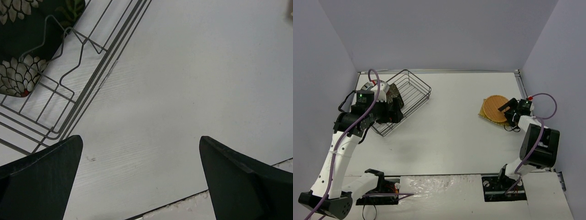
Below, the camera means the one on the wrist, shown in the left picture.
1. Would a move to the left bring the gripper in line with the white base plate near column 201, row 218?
No.
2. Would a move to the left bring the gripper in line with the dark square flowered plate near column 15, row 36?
Yes.
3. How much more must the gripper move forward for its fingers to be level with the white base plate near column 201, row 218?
About 24 millimeters.
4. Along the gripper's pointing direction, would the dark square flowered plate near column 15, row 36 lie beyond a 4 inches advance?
Yes.
